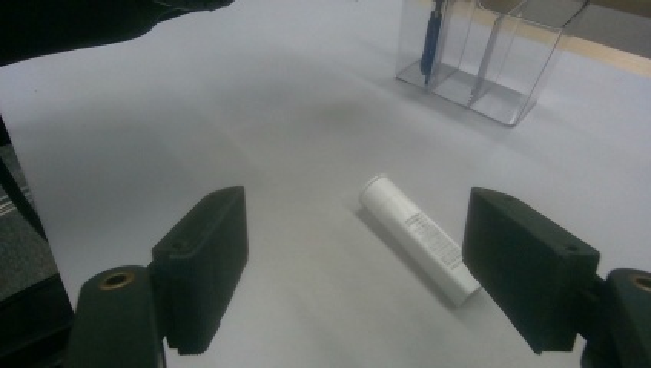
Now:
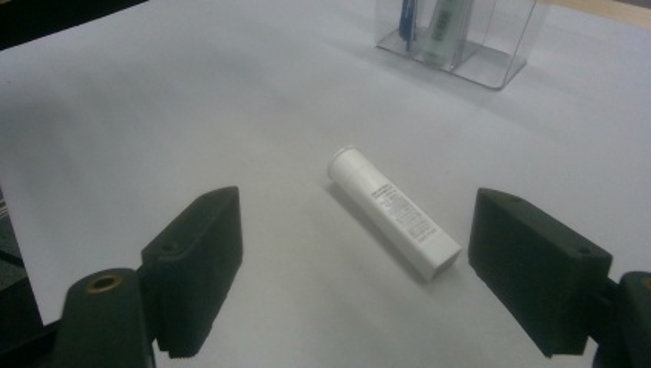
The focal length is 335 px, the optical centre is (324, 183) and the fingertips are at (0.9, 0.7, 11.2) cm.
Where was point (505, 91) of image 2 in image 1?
[519, 128]
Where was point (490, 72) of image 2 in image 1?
[504, 109]
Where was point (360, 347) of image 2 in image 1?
out of view
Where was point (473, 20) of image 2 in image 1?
[492, 60]
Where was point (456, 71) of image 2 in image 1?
[472, 106]
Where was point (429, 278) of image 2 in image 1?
[459, 303]
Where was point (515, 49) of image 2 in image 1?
[531, 89]
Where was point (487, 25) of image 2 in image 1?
[501, 65]
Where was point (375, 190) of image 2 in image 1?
[407, 218]
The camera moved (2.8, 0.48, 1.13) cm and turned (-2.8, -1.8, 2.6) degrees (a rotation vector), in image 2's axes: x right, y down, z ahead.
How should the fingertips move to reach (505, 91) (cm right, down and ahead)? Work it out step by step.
Match in image 1: (519, 128)
Lens distortion: small
Corrected for the turn = (519, 128) rotated by (2.8, 1.8, -2.6) degrees = (532, 100)
Parallax in x = 532 − 505 = 27 px
Pixels from centre = 532 − 324 = 208 px
Depth = (focal length × move right − pixels from centre × move ahead) ÷ parallax = (335 × 2.8 − 208 × 1.13) ÷ 27 = (938 − 235.04) ÷ 27 = 702.96 ÷ 27 = 26.0 cm
Right of the camera ≈ 14.2 cm
Down from the camera ≈ -7.3 cm
From the fingertips = (right, down, depth) − fingertips = (14.2, -7.3, 26.0) − (0.9, 0.7, 11.2) = (13.3, -8.0, 14.8) cm
Would the fingertips close on that exact spot? no
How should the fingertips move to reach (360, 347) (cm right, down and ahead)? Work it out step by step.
Match in image 1: out of view, so can't triangulate
Depth ≈ 15.7 cm
Right of the camera = (x − centre x) × depth ÷ focal length = (360 − 324) × 15.7 ÷ 335 = 1.7 cm
Down from the camera = (y − centre y) × depth ÷ focal length = (347 − 183) × 15.7 ÷ 335 = 7.7 cm
From the fingertips = (right, down, depth) − fingertips = (1.7, 7.7, 15.7) − (0.9, 0.7, 11.2) = (0.8, 7.0, 4.5) cm
Would the fingertips close on that exact spot? no
